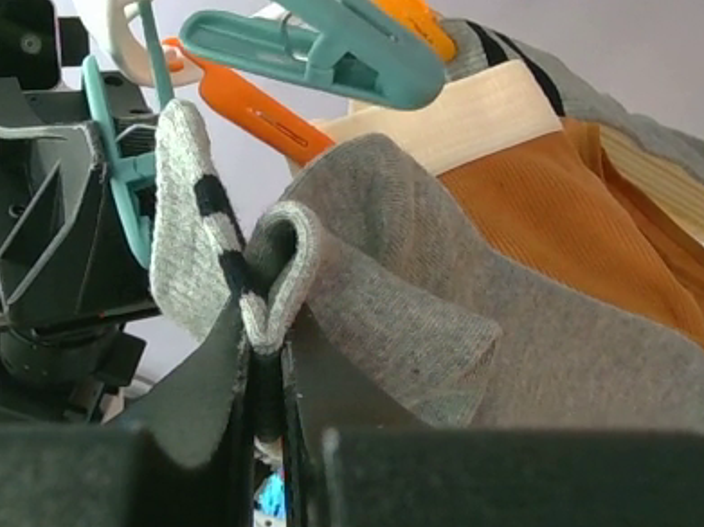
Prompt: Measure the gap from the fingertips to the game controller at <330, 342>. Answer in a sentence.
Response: No game controller in view, so I can't say.

Prompt: side-to-side offset of the striped cuff at <191, 214> from fingertips
Tell me briefly.
Response: Should be 15 mm to the left.

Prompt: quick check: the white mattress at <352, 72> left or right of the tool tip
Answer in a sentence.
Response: I don't see any white mattress in this image.

